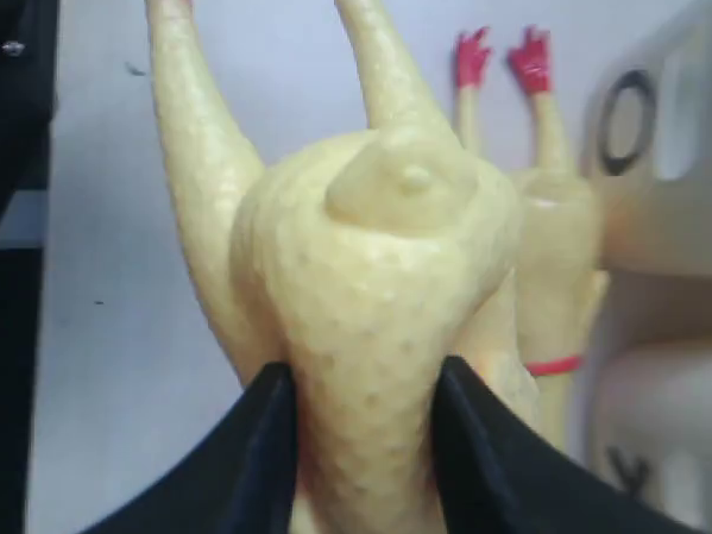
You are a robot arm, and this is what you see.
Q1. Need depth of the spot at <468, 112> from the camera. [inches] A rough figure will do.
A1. Roughly 15 inches from the viewpoint.

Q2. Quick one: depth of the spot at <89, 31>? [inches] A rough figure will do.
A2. I'd say 14 inches.

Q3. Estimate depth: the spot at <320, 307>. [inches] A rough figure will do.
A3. Roughly 4 inches from the viewpoint.

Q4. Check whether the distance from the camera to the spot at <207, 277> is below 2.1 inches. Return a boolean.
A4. false

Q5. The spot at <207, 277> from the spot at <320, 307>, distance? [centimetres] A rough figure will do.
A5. 3 centimetres or so.

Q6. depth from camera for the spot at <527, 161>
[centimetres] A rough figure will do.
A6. It's 40 centimetres away.

